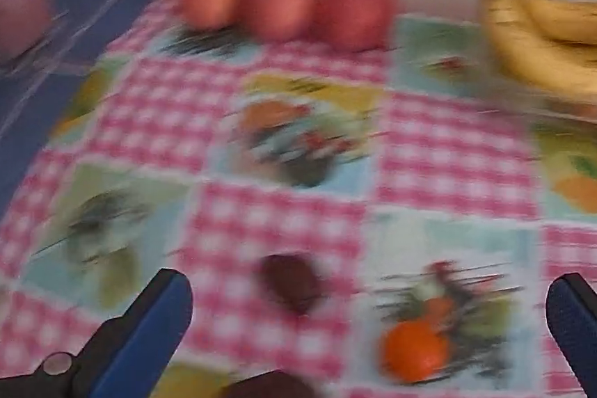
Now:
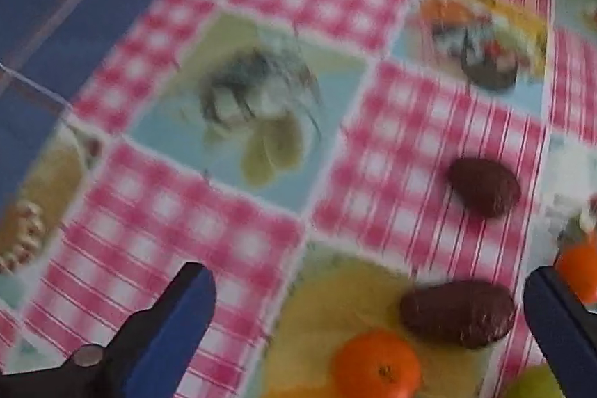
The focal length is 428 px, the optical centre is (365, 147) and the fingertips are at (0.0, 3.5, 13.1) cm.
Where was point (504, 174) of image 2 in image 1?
[301, 269]
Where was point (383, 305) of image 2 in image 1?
out of view
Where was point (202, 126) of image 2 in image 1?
[69, 265]
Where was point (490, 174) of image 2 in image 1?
[287, 272]
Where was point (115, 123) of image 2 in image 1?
[12, 271]
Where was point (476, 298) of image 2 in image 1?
[269, 390]
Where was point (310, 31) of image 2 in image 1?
[145, 167]
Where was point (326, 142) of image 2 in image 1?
[157, 266]
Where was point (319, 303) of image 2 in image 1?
out of view
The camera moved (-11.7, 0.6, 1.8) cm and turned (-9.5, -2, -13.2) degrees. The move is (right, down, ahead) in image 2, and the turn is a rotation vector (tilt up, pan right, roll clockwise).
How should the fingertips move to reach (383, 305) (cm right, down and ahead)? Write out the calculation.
Same point in image 1: out of view, so can't triangulate
Depth by eye ≈ 21.1 cm
Right of the camera ≈ 0.9 cm
Down from the camera ≈ 8.2 cm
Offset = (right, down, depth) − fingertips = (0.9, 8.2, 21.1) − (0.0, 3.5, 13.1) = (0.9, 4.7, 8.0) cm
Is that point where the fingertips would close? no
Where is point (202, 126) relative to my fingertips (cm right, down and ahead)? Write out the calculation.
Same point in image 1: (69, 265)
Lens distortion: too large to triangulate
Depth by eye ≈ 24.1 cm
Right of the camera ≈ -9.7 cm
Down from the camera ≈ -1.2 cm
Offset = (right, down, depth) − fingertips = (-9.7, -1.2, 24.1) − (0.0, 3.5, 13.1) = (-9.7, -4.7, 11.0) cm
Is that point where the fingertips would close? no
